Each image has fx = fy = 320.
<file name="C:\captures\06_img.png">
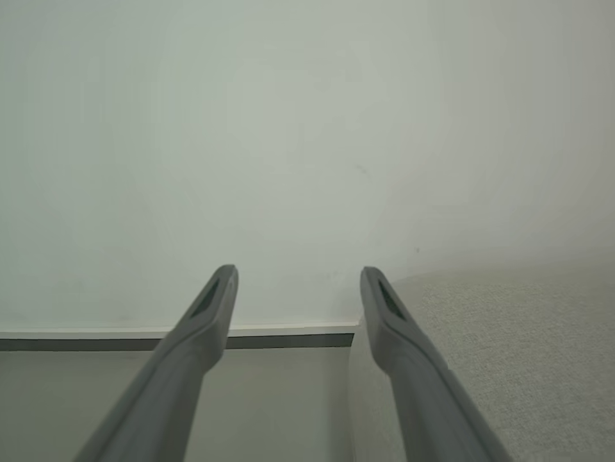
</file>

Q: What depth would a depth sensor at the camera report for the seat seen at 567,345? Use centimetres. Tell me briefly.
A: About 25.9 centimetres from the camera.
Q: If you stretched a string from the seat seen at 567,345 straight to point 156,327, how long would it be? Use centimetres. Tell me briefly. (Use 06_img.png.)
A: About 78.0 centimetres apart.
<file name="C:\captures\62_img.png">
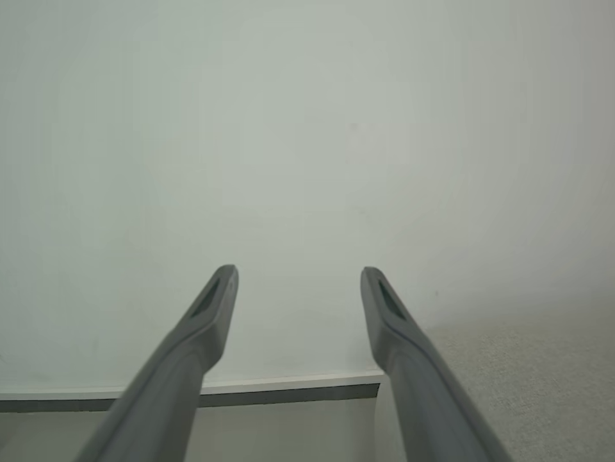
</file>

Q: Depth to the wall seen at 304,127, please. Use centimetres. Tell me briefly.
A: It's about 55.3 centimetres away.
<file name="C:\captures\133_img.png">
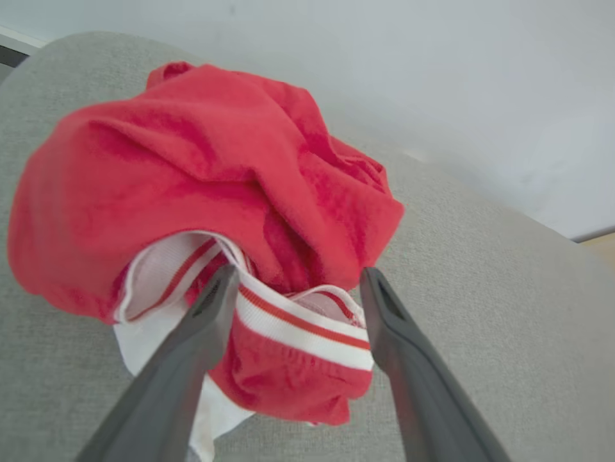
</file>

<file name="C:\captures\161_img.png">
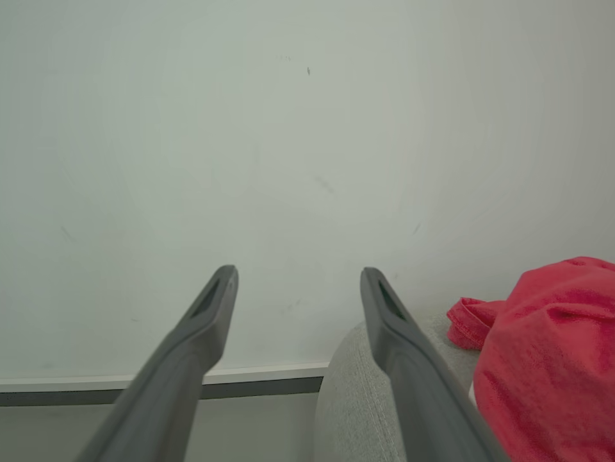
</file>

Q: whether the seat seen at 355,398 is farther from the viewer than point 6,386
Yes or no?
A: No
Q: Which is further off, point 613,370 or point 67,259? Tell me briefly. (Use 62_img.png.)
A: Probably point 67,259.
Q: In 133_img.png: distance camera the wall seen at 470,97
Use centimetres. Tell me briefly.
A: I'd say 47.9 centimetres.
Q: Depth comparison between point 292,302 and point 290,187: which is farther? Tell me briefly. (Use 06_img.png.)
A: It's point 292,302.
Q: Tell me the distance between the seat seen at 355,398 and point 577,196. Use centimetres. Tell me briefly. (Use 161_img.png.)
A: Roughly 56.0 centimetres in a straight line.
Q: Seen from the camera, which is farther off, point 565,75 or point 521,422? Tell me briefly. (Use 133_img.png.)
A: Point 565,75 lies farther out.
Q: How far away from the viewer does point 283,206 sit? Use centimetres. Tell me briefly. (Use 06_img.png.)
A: Maybe 62.3 centimetres.
